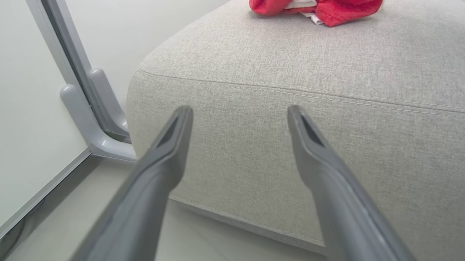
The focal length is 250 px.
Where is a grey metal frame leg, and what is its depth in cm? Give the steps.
Position in the image: (91, 118)
Edges: (60, 94), (121, 159)
Span in pixels = sqrt((121 - 60)^2 + (159 - 94)^2) = 89 px
Real span: about 19.8 cm
Distance from the camera = focal length * real span / span in pixels = 250 * 19.8 / 89 = 55.6 cm
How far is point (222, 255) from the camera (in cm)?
43.9
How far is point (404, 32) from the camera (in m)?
0.29
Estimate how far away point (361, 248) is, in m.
0.05
